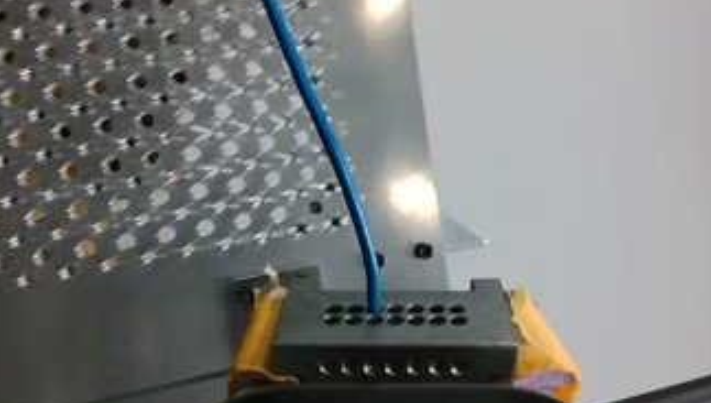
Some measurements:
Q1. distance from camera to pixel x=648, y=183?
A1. 1.119 m.

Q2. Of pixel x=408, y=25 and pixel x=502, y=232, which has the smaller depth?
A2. Pixel x=408, y=25.

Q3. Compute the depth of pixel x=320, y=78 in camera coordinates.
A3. 0.369 m.

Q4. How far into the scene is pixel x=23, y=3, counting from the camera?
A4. 0.338 m.

